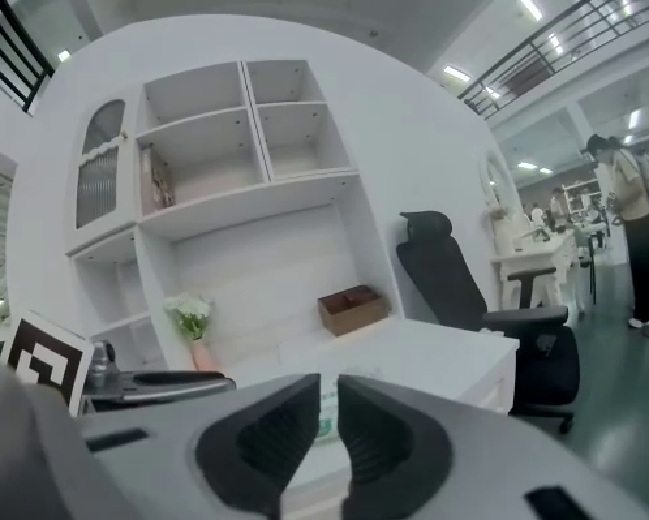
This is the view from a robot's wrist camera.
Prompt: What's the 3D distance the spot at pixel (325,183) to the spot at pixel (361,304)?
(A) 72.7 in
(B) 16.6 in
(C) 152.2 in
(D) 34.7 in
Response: B

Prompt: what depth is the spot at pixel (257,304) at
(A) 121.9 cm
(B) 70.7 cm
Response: B

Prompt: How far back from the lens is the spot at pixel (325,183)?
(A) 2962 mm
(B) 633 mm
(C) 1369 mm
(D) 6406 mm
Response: B

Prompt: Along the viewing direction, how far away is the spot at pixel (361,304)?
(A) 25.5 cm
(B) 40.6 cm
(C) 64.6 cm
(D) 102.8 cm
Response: C

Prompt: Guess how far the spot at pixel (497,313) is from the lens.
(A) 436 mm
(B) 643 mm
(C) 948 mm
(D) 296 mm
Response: A

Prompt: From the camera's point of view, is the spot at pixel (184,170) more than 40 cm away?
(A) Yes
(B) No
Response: A

